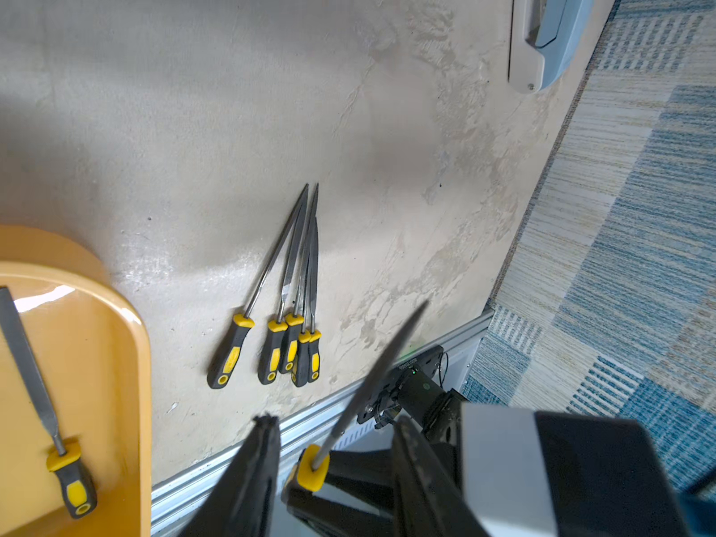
The range from the camera to point (94,48) is 130 mm.
Measured in 3D, the distance from point (263,315) to point (693,121) is 676 mm.
Measured from the camera, the farther of point (66,239) and point (425,378) is point (425,378).
From where the picture was taken, point (304,517) is about 160 mm away.
Relative to the camera, point (529,328) is deeper than point (263,315) by 407 mm.
The actual distance between point (425,378) and point (66,239) is close to 508 mm.
